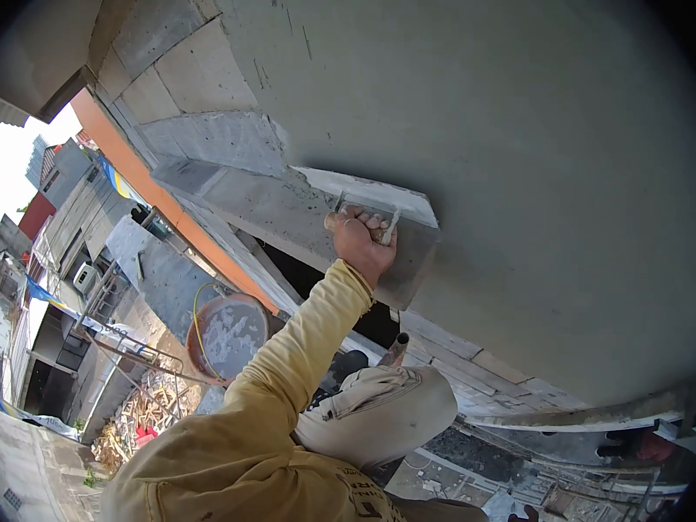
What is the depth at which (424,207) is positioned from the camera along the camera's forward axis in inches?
13.93

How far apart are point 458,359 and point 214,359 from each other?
2.729ft

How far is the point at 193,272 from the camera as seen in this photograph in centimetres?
103.8

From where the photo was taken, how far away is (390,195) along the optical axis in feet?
1.213

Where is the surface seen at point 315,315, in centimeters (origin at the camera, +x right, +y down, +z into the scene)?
(-3.9, 6.7, 32.2)

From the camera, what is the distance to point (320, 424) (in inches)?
14.83

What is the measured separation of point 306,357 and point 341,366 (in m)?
0.433

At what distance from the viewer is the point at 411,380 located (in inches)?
14.65

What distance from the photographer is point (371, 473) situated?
0.548 m

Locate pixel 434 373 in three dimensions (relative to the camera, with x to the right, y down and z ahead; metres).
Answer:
(0.140, 0.179, 0.385)

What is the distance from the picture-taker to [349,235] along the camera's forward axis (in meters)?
0.358

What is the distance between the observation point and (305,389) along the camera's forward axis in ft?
0.984

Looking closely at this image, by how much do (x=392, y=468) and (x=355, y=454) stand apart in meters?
0.313

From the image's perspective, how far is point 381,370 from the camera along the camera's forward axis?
0.417 m

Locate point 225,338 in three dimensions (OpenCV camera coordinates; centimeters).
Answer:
(-34.3, 21.5, 67.2)

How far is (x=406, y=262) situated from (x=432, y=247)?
0.056 metres
